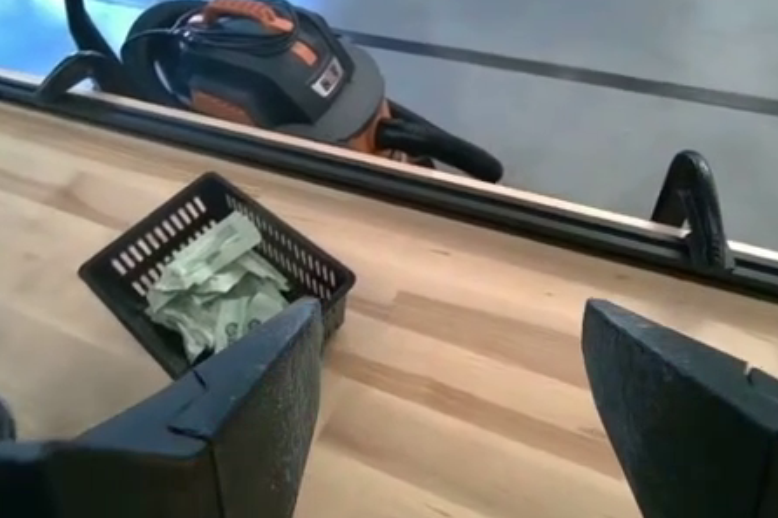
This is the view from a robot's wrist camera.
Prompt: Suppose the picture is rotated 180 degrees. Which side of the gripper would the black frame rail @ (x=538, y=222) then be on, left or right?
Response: left

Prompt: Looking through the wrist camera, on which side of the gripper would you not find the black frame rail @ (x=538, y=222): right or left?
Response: left

